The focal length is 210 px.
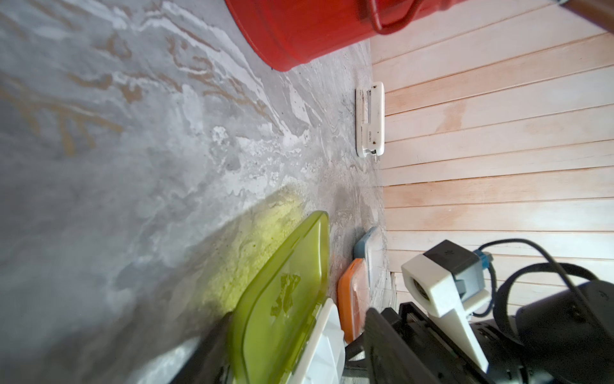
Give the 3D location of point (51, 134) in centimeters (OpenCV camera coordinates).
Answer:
(-6.1, -1.4, 5.2)

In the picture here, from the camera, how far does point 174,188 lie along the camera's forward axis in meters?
0.08

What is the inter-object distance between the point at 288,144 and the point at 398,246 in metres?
0.65

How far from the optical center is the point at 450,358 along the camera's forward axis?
17.1cm

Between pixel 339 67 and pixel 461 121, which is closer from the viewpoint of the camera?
pixel 339 67

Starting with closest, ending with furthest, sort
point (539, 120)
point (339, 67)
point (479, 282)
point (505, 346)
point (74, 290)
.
point (74, 290) → point (479, 282) → point (505, 346) → point (339, 67) → point (539, 120)

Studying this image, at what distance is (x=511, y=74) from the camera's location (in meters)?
0.47

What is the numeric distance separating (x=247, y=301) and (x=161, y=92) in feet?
0.29

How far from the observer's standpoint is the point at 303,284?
15.3cm

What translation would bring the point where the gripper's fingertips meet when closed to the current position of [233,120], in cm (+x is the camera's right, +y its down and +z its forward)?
(-3.3, -8.5, 1.1)

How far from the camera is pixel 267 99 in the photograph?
0.13 meters

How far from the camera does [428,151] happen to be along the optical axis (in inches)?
22.64

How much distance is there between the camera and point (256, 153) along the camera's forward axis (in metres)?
0.12

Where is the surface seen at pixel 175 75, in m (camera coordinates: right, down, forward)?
(-0.047, -0.042, 0.081)

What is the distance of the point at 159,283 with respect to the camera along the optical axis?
0.237 ft

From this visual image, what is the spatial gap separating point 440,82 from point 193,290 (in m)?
0.65

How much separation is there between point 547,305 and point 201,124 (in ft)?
0.93

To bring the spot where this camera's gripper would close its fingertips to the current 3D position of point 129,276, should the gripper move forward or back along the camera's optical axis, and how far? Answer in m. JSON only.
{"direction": "back", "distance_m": 0.030}

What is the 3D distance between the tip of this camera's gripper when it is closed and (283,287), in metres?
0.04

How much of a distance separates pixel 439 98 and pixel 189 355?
65.5cm

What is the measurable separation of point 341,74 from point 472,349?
28.7 cm

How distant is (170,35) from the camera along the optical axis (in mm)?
80

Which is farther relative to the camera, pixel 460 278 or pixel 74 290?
pixel 460 278

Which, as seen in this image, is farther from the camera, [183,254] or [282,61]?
[282,61]

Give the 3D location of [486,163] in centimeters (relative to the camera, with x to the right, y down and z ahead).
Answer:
(46.0, -7.7, 53.2)

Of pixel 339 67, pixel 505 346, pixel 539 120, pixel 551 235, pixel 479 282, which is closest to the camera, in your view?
pixel 479 282

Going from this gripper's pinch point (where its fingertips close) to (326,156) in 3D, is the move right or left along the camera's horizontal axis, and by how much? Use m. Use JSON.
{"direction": "right", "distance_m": 0.024}
